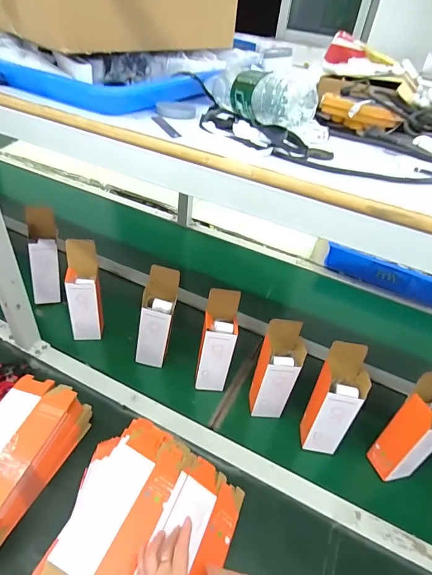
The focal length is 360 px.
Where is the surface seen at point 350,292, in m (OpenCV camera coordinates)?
(0.510, 0.020, 1.366)

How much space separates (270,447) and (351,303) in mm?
780

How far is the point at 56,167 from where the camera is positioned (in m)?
1.61

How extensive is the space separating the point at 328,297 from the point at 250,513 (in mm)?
937

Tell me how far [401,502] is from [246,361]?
1.374 feet

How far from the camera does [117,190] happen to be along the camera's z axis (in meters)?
1.50

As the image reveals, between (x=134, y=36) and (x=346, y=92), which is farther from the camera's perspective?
(x=346, y=92)

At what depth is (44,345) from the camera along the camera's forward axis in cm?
84.8

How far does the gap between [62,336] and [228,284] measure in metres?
0.72

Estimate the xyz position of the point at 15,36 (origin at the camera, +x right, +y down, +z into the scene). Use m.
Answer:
(-0.297, -0.373, 0.535)

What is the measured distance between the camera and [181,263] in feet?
4.84

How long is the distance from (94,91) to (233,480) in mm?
665

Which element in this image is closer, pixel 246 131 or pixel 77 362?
pixel 246 131

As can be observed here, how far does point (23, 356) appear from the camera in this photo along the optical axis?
32.28 inches

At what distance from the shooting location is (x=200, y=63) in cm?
63.4

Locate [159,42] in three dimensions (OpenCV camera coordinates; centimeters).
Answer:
(-8.4, -36.9, 54.2)

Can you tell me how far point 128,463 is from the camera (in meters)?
0.60

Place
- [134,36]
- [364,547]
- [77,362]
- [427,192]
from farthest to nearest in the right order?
[77,362]
[364,547]
[134,36]
[427,192]

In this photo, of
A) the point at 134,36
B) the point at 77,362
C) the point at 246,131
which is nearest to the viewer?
the point at 246,131

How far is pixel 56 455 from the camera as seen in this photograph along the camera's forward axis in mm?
632

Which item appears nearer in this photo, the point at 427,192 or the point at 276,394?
the point at 427,192

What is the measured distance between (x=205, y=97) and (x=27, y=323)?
0.60 m

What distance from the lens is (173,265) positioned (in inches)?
58.06
